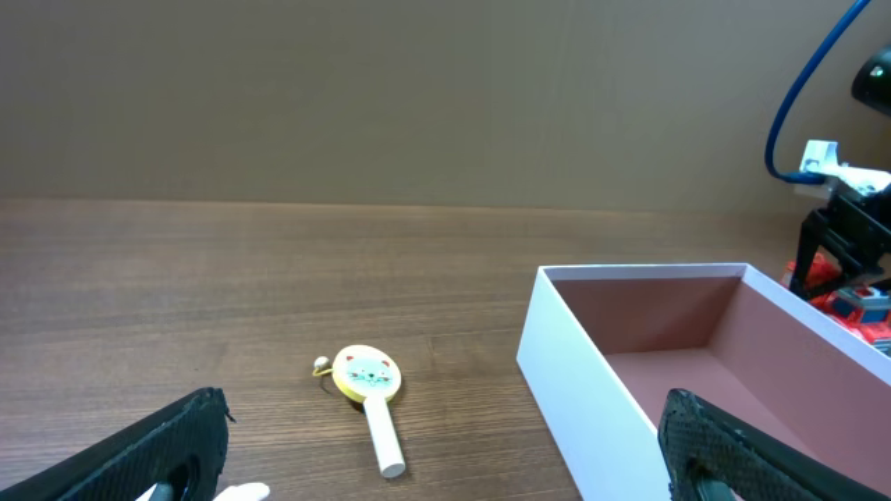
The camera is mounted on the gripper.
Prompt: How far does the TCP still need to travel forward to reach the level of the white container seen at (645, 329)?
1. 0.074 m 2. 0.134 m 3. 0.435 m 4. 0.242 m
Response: 4

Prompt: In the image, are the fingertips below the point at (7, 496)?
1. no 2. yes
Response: 1

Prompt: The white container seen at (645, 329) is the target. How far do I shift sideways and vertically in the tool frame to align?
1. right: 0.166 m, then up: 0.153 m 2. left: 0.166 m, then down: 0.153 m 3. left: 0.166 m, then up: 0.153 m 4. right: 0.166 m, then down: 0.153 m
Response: 4

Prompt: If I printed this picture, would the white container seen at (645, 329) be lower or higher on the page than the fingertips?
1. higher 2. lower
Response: 1

